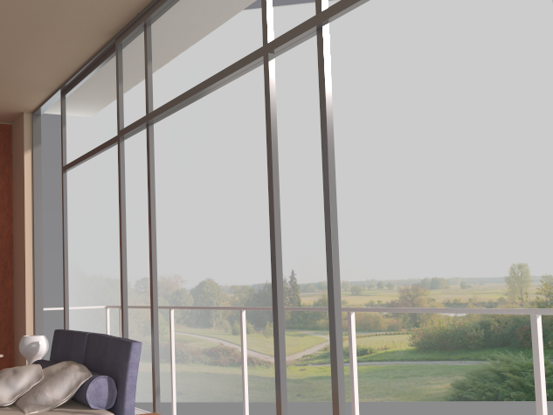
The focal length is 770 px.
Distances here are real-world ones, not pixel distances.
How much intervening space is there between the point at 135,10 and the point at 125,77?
1.68m

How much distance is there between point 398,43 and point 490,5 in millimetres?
2950

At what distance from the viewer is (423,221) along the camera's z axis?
78.9 ft

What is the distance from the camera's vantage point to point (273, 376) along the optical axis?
79.7 feet

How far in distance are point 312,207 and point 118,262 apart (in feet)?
21.9

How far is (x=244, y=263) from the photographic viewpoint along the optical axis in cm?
2477

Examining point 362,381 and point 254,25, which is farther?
point 254,25

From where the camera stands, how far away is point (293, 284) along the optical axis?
963 inches

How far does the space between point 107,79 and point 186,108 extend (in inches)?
738

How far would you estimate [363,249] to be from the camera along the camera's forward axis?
79.6ft

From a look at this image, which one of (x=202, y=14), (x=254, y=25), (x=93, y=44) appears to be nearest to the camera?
(x=202, y=14)

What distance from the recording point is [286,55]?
82.8ft

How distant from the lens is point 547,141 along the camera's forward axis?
2374 cm

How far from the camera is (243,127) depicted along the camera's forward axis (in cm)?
2522

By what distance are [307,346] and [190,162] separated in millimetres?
7020

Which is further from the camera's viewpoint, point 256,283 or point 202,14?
point 256,283

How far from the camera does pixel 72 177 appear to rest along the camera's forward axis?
2596cm

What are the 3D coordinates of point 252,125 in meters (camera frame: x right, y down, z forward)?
(-0.77, -2.66, 25.18)

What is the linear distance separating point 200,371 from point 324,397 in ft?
13.2

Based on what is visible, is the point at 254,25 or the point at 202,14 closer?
the point at 202,14

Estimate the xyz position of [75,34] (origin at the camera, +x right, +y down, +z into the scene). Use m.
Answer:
(-1.51, -1.30, 5.77)

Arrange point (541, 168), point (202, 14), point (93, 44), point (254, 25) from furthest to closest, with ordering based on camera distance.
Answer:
point (254, 25), point (541, 168), point (93, 44), point (202, 14)

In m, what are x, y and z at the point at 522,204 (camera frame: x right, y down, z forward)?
(7.36, -0.10, 23.66)
